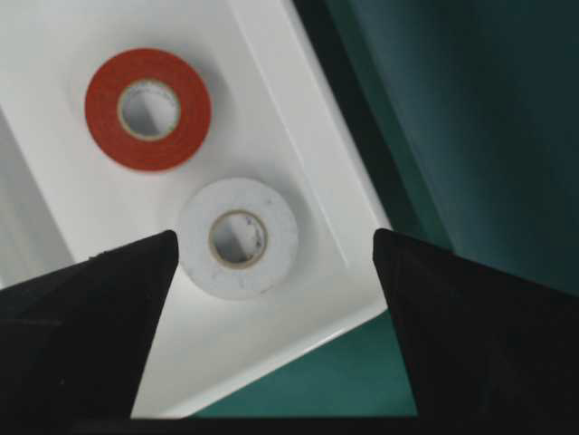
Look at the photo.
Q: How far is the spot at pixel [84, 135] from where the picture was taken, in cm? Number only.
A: 35.7
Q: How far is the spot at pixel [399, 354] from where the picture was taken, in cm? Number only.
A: 40.1
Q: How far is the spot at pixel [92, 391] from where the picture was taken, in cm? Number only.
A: 11.8
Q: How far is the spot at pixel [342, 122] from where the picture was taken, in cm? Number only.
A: 35.3
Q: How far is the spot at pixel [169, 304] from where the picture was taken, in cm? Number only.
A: 36.7
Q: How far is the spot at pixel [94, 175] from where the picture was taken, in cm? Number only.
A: 35.8
